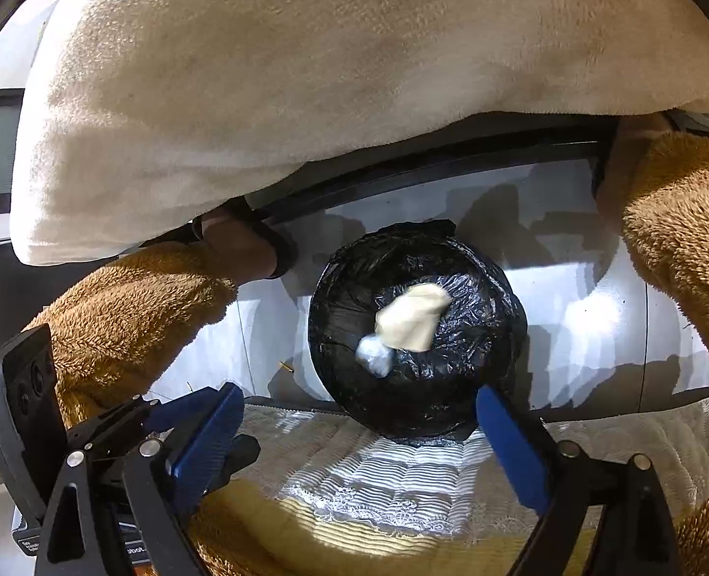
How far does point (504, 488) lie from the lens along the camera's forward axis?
7.76 inches

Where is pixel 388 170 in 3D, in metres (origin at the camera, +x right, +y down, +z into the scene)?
(0.048, -0.166, 0.400)

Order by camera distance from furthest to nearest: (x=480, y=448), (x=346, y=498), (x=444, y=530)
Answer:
(x=480, y=448) > (x=346, y=498) > (x=444, y=530)

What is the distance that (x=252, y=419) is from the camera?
0.396 m

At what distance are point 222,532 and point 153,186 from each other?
0.900 feet

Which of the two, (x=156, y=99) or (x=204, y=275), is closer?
(x=156, y=99)

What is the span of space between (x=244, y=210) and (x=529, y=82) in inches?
17.69

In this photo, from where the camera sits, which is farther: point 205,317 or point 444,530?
point 205,317

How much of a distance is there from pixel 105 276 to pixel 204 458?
1.084 feet

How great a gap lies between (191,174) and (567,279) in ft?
1.454

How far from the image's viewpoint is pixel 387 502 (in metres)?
0.217

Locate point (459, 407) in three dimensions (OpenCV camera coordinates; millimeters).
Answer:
(126, 142, 326)

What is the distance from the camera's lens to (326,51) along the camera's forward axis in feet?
0.263

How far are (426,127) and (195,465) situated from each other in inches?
7.09

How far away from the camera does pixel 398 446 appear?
0.308 metres

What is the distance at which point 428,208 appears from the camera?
1.433ft

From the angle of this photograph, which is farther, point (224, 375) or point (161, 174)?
point (224, 375)

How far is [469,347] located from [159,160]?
0.404 m

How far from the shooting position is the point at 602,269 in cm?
31.6

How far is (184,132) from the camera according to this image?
0.108 meters

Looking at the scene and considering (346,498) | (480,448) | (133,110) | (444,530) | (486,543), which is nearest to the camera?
(133,110)

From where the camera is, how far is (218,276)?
1.250 ft

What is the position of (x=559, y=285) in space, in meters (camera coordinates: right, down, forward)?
(0.286, -0.008, 0.352)
